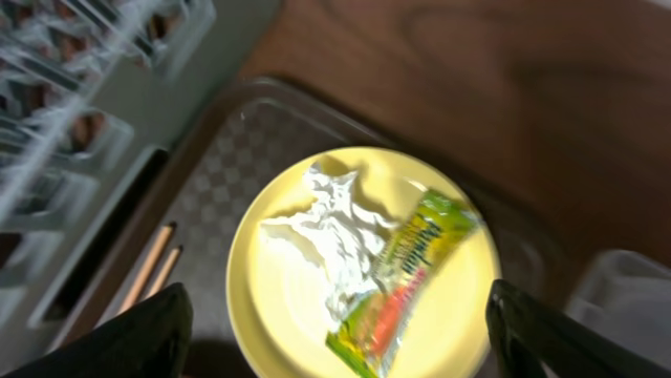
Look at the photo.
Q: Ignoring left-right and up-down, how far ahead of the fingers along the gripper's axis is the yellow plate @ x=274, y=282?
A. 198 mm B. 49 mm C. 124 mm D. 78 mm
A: C. 124 mm
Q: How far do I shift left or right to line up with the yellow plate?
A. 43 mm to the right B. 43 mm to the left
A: B. 43 mm to the left
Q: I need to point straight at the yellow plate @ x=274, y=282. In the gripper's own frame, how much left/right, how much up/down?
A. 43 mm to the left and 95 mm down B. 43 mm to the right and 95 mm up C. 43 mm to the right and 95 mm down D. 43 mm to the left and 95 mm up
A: A. 43 mm to the left and 95 mm down
